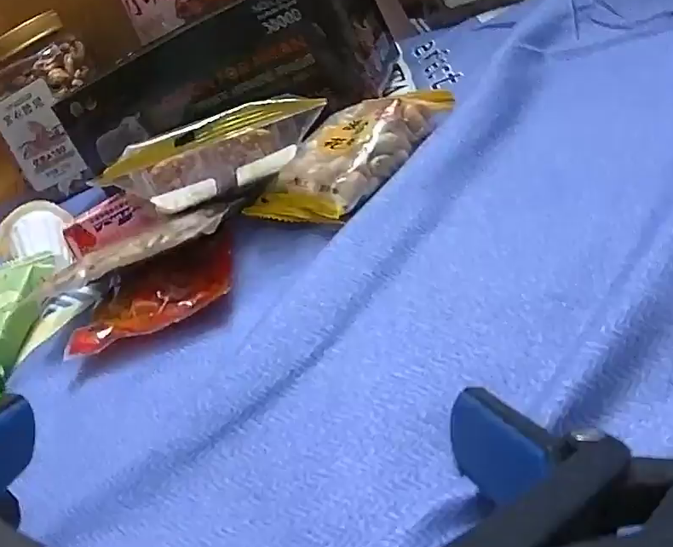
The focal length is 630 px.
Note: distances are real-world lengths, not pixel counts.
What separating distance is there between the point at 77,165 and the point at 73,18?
0.493ft

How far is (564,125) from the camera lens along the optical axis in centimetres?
23.9

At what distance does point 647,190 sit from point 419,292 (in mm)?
82

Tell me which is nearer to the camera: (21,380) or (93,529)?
(93,529)

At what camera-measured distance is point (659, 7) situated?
29.4cm

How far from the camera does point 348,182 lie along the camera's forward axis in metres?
0.247

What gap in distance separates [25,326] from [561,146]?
0.819 feet

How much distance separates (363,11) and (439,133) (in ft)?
0.505

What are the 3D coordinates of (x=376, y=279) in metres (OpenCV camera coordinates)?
(0.013, 0.002, 0.206)

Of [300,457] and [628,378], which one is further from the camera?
[300,457]

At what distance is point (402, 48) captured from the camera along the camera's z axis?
1.416 feet

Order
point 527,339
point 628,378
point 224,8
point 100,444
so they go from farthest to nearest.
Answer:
point 224,8
point 100,444
point 527,339
point 628,378

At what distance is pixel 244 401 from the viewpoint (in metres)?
0.187

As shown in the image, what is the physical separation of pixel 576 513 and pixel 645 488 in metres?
0.016

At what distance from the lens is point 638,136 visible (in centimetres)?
21.1

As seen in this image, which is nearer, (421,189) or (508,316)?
(508,316)

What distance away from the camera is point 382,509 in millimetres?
138

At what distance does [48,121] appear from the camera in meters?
0.473

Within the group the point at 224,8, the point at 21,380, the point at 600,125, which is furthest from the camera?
the point at 224,8

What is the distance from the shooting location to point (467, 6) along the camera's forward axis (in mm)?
427

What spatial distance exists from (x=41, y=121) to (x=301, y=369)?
0.398 metres

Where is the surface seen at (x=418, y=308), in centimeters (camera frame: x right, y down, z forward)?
(2.5, 1.1, 19.0)

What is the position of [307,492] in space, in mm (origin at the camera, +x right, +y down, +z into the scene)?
(-6, 54, 151)
